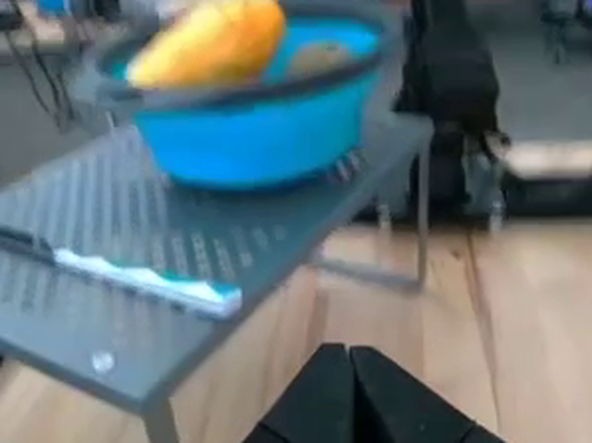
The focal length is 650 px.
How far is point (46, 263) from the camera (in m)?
0.36
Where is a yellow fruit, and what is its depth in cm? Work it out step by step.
Position in the image: (213, 50)
Endpoints: (142, 50), (283, 34)
Apparent size = √((283 − 142)² + (50 − 34)²) = 142 px
True size ≈ 8.8 cm
Distance from the camera = focal length × true size / apparent size = 650 × 8.8 / 142 = 40.3 cm
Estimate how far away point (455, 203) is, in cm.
63.3
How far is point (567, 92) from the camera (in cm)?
317.7
